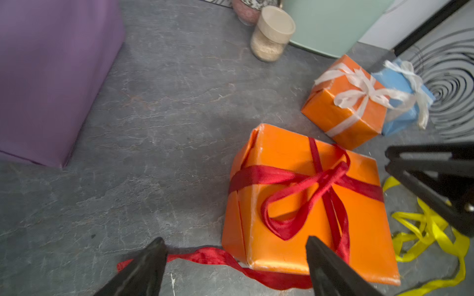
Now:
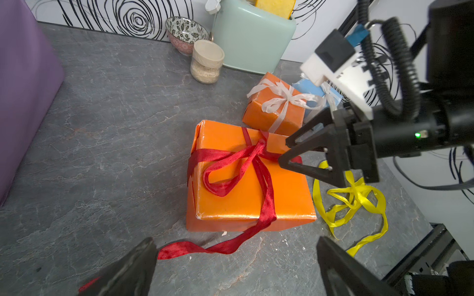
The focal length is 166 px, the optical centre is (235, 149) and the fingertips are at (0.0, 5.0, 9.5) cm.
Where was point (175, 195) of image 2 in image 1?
[222, 186]
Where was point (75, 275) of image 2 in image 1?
[124, 250]
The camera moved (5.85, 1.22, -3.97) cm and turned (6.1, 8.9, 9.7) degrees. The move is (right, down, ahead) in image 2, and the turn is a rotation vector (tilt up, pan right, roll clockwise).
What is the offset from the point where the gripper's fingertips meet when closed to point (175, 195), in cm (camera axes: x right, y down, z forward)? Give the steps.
In image 1: (222, 186)
Lens distortion: small
Corrected for the turn = (222, 186) rotated by (-6.1, -8.9, -9.7) degrees = (203, 210)
Disparity in x = 203 - 175 = 28 px
Pixels from centre = 203 - 235 = -32 px
Depth = (focal length × move right - pixels from centre × move ahead) / disparity = (166 × 5.85 - (-32) × (-3.97)) / 28 = (971.1 - 127.04) / 28 = 844.06 / 28 = 30.1 cm
Right of the camera ≈ -10.9 cm
Down from the camera ≈ 7.9 cm
From the fingertips = (right, down, depth) - fingertips = (-10.9, 7.9, 30.1) - (0.0, 5.0, 9.5) = (-10.9, 2.9, 20.6) cm
Between the fingers? no
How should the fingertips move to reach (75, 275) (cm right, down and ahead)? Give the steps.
In image 1: (124, 250)
Lens distortion: small
Corrected for the turn = (124, 250) rotated by (-6.1, -8.9, -9.7) degrees = (95, 316)
Disparity in y = 316 - 275 = 41 px
Pixels from centre = 316 - 149 = 167 px
Depth = (focal length × move down - pixels from centre × move ahead) / disparity = (166 × 1.22 - 167 × (-3.97)) / 41 = (202.52 - (-662.99)) / 41 = 865.51 / 41 = 21.1 cm
Right of the camera ≈ -20.5 cm
Down from the camera ≈ 15.1 cm
From the fingertips = (right, down, depth) - fingertips = (-20.5, 15.1, 21.1) - (0.0, 5.0, 9.5) = (-20.5, 10.1, 11.6) cm
Between the fingers? no
